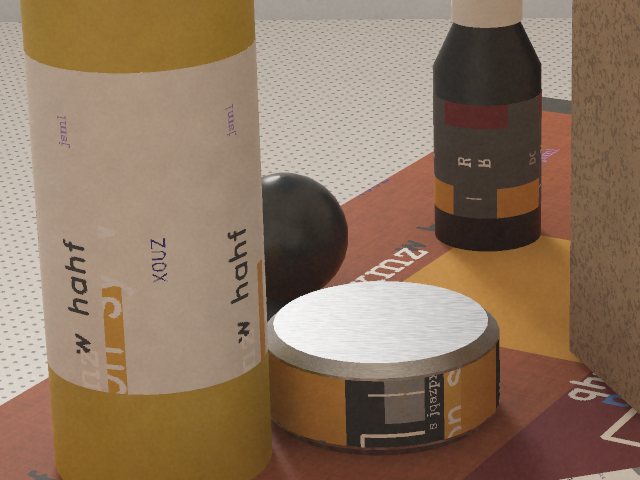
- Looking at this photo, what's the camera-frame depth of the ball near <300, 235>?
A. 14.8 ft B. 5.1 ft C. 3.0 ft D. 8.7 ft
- C. 3.0 ft
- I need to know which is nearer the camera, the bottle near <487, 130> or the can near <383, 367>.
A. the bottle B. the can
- B. the can
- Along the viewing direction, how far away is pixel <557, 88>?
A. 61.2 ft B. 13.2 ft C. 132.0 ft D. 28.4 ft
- B. 13.2 ft
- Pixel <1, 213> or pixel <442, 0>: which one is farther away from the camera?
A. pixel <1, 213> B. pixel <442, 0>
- B. pixel <442, 0>
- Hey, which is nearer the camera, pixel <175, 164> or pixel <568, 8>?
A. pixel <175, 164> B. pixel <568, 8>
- A. pixel <175, 164>
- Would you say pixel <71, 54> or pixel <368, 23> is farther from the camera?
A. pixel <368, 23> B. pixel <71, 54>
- A. pixel <368, 23>
